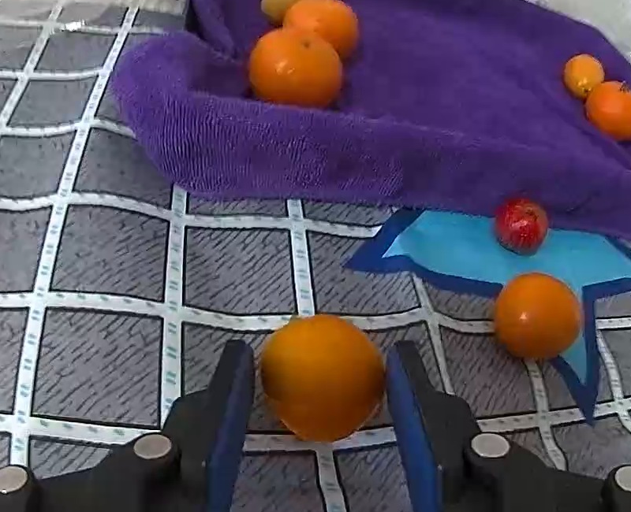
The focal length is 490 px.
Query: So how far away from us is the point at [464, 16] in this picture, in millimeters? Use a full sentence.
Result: Along the camera's viewing axis, the point at [464, 16] is 318 millimeters out.
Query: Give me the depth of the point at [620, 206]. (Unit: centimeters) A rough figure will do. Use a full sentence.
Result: From the viewpoint of this photo, the point at [620, 206] is 21 centimeters away.
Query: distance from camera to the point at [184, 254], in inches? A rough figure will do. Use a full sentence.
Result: In camera coordinates, the point at [184, 254] has a depth of 6 inches.
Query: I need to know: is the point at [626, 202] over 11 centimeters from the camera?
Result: Yes.
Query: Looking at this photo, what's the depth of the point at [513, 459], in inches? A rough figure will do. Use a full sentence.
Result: Along the camera's viewing axis, the point at [513, 459] is 3 inches out.
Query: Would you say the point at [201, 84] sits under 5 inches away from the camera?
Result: No.
